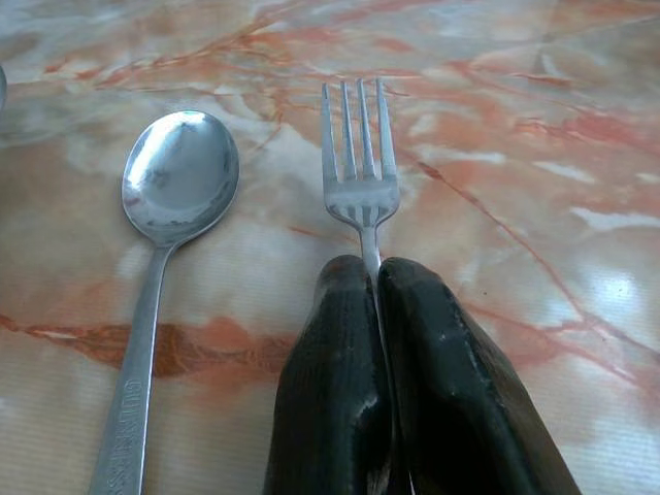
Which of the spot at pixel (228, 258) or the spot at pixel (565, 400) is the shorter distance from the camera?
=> the spot at pixel (565, 400)
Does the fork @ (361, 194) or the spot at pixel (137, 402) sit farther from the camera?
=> the fork @ (361, 194)
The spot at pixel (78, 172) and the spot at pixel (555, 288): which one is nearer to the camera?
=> the spot at pixel (555, 288)
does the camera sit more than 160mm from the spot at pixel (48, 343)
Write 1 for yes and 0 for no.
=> 0
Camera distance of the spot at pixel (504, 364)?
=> 69mm
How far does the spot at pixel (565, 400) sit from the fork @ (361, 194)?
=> 81mm
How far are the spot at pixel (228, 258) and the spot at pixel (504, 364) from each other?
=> 92mm
